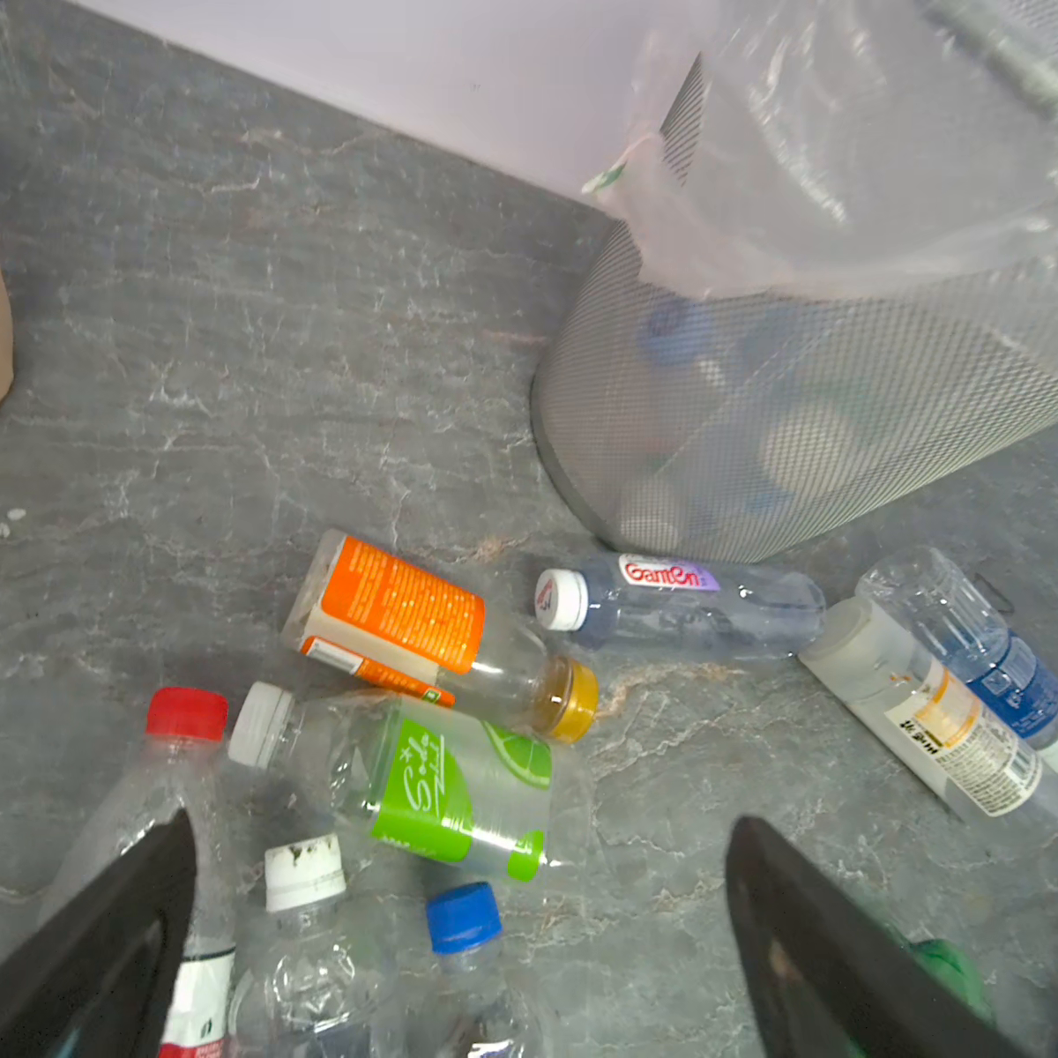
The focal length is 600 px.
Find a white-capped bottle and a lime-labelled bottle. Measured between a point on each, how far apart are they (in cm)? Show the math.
White-capped bottle: at (895, 685), depth ~ 36.4 cm
Lime-labelled bottle: at (465, 791), depth ~ 25.2 cm
Offset in the image plane ~ 26.7 cm
Depth offset = 36.4 - 25.2 = 11.2 cm
Distance = sqrt(offset in the image plane**2 + depth offset**2) = sqrt(26.7**2 + 11.2**2) = 29.0 cm
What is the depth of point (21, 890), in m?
0.241
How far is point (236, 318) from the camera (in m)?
0.390
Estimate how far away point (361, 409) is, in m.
0.391
